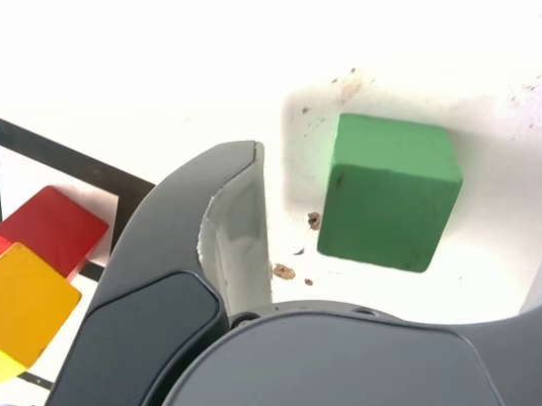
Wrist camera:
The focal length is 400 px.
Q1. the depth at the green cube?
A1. 5.0 inches

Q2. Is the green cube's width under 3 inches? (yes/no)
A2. yes

